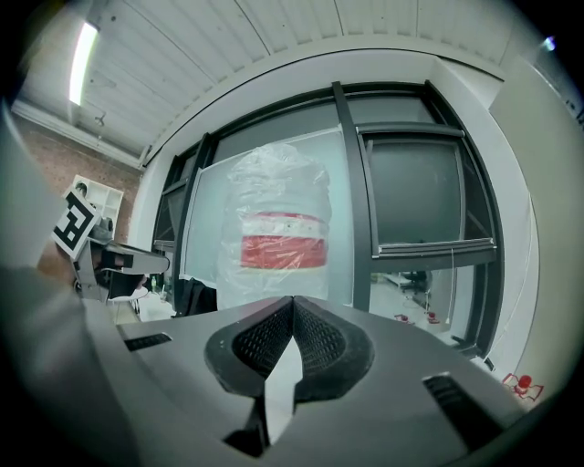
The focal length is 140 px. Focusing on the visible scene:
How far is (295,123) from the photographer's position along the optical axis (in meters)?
1.13

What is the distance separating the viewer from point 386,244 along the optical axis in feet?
2.02

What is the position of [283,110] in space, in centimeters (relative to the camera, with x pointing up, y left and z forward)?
(122.6, 10.9, 118.3)

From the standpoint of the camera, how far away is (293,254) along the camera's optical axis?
0.762ft

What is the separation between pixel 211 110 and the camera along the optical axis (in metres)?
1.18

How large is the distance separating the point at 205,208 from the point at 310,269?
138.9 centimetres

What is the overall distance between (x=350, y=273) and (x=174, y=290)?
1.65m

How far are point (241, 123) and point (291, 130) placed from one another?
733mm

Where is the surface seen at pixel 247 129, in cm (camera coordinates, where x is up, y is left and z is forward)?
(114.9, 53.8, 137.2)

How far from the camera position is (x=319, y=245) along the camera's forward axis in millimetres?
272

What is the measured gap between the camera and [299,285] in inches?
8.96

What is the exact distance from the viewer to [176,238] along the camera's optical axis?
1.21m

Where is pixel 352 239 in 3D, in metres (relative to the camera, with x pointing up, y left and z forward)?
(-0.062, -0.328, 0.735)

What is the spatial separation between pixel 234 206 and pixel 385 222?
2.494 feet

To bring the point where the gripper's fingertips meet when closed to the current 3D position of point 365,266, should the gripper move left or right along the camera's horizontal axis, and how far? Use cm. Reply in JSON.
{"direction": "right", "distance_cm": 36.3}

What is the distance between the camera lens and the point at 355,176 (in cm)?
71.9

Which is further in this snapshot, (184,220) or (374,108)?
(184,220)

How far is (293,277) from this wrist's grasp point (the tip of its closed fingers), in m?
0.12

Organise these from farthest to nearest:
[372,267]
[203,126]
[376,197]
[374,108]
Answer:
1. [203,126]
2. [374,108]
3. [376,197]
4. [372,267]

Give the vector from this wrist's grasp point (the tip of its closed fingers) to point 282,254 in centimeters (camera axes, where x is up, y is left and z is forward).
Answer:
(0.8, 1.2, 12.2)

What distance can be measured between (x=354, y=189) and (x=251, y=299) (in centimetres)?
72.5

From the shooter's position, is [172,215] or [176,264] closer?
[176,264]

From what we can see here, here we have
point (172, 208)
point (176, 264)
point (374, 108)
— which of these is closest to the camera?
point (374, 108)

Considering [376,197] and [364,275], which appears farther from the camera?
[376,197]

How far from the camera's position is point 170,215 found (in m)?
1.57

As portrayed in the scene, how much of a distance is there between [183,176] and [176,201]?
0.50 metres

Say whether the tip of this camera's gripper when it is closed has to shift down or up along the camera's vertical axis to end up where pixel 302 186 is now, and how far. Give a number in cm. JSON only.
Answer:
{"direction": "up", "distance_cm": 12.9}
